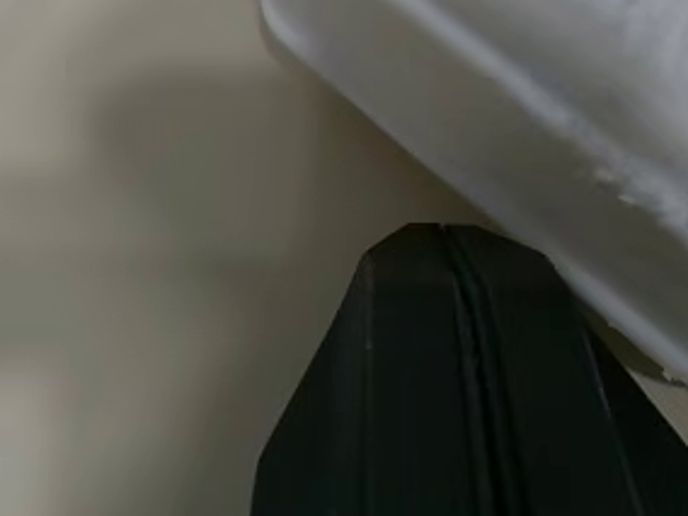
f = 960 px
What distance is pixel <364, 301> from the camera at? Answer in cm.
7.2 centimeters
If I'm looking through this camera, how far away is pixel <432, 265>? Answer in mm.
74 millimeters
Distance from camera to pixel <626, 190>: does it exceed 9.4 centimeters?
no
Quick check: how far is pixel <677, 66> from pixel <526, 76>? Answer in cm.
1.1 centimeters
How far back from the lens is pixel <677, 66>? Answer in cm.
6.7 centimeters
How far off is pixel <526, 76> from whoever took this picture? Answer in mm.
73 millimeters
